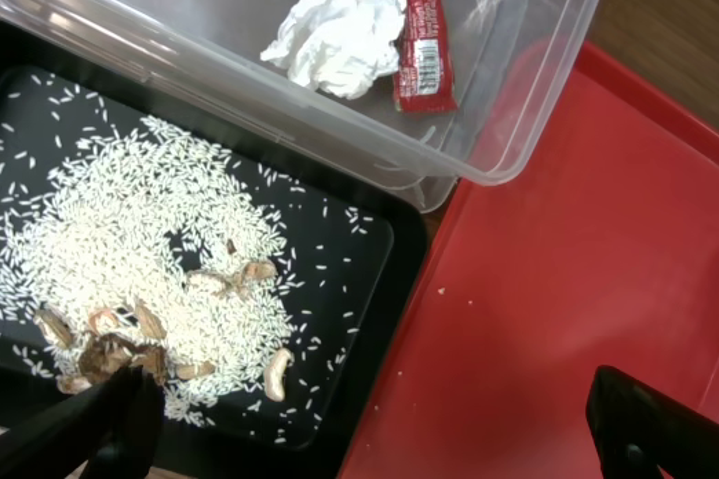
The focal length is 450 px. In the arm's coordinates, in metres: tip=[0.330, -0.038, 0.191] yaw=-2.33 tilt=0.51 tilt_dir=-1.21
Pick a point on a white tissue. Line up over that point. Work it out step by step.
White tissue: at (334, 47)
Where the gripper would land: (299, 285)
Gap right in the picture ≈ 0.016 m
Gap up in the picture ≈ 0.142 m
Picture right, in the arm's axes = (cos(yaw), sin(yaw)) = (cos(-2.33), sin(-2.33)) = (-0.688, -0.725)
Picture up, in the arm's axes = (-sin(yaw), cos(yaw)) = (0.725, -0.688)
Move = gap right × picture right + gap up × picture up = 0.016 × (-0.688, -0.725) + 0.142 × (0.725, -0.688) = (0.092, -0.109) m
New position = tip + move = (0.330, -0.038) + (0.092, -0.109) = (0.422, -0.147) m
Distance to move = √(0.092² + (-0.109)²) = 0.143 m
Lined up before the move (within 0.02 m)? 0.143 ≥ 0.02, so no
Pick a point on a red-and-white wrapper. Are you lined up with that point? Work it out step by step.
Red-and-white wrapper: at (424, 77)
Where the gripper would land: (299, 285)
Gap right in the picture ≈ 0.074 m
Gap up in the picture ≈ 0.131 m
Picture right, in the arm's axes = (cos(yaw), sin(yaw)) = (cos(-2.33), sin(-2.33)) = (-0.688, -0.725)
Picture up, in the arm's axes = (-sin(yaw), cos(yaw)) = (0.725, -0.688)
Move = gap right × picture right + gap up × picture up = 0.074 × (-0.688, -0.725) + 0.131 × (0.725, -0.688) = (0.044, -0.144) m
New position = tip + move = (0.330, -0.038) + (0.044, -0.144) = (0.374, -0.182) m
Distance to move = √(0.044² + (-0.144)²) = 0.151 m
Lined up (within 0.02 m)? 0.151 ≥ 0.02, so no
